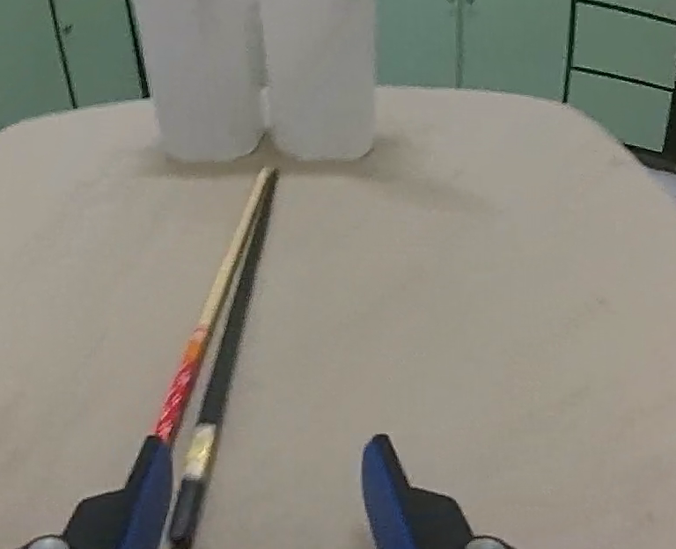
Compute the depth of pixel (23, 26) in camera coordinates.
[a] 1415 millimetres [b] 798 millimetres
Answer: a
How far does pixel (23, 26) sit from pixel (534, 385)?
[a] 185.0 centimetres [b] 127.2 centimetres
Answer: a
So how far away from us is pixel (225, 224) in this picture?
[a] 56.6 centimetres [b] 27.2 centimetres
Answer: b
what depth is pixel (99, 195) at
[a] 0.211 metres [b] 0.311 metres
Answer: b
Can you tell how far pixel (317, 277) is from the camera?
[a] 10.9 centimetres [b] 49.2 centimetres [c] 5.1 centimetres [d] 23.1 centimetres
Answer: d
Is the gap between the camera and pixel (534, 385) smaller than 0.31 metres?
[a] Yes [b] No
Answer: a
